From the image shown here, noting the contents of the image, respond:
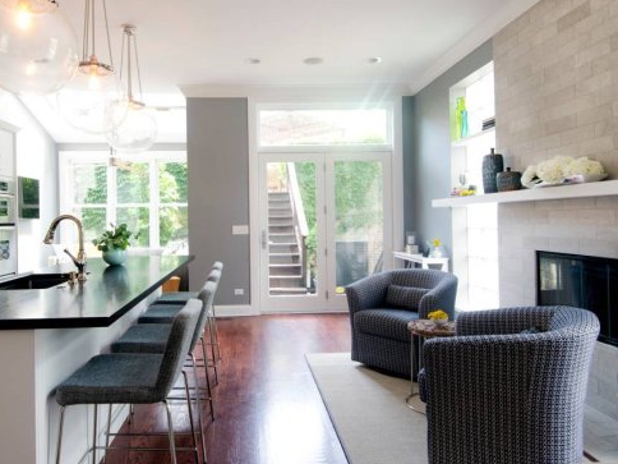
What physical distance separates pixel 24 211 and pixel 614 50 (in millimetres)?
7243

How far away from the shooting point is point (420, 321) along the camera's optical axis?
323 centimetres

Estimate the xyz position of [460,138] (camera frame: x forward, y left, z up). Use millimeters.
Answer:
(4849, -1532, 957)

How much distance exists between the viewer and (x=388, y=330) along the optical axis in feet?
11.8

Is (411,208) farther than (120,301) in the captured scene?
Yes

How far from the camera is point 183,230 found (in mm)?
8460

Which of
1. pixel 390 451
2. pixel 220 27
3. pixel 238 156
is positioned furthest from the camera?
pixel 238 156

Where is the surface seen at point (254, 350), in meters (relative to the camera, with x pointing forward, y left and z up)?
(4.39, 0.52, -1.12)

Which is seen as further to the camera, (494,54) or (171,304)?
(494,54)

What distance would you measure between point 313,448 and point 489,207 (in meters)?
2.98

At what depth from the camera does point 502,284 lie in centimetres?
403

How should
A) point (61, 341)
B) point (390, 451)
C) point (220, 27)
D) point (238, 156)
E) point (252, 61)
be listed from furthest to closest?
1. point (238, 156)
2. point (252, 61)
3. point (220, 27)
4. point (390, 451)
5. point (61, 341)

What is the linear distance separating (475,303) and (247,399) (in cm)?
275

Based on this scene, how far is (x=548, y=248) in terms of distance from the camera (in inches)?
134

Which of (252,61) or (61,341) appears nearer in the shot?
(61,341)

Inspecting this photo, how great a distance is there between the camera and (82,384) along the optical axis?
1785 mm

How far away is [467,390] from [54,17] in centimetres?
238

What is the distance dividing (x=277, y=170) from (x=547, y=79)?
11.0 ft

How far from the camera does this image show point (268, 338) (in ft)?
15.9

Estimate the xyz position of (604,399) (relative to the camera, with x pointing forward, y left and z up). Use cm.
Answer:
(297, -177, -101)

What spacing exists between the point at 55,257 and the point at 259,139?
12.9 feet

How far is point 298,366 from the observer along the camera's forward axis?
13.0ft

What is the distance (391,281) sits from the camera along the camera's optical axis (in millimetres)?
4177
